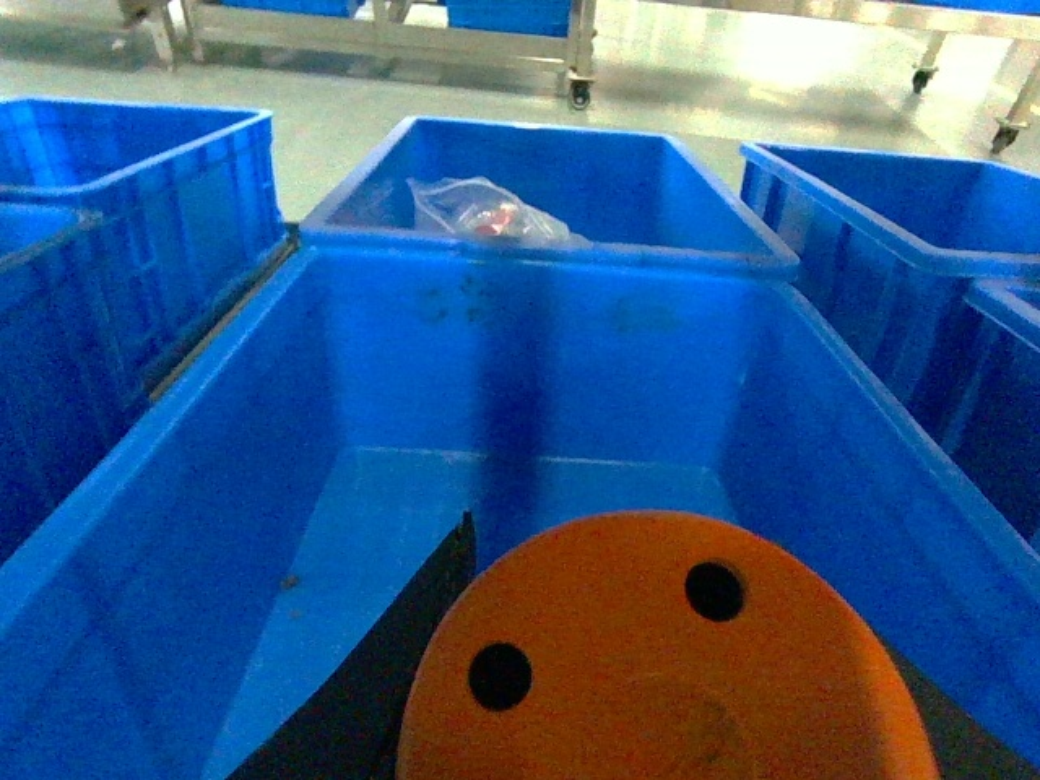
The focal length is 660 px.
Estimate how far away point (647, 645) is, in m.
0.062
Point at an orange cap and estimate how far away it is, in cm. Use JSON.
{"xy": [667, 657], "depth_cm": 6.1}
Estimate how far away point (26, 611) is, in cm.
17.6
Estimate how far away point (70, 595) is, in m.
0.194
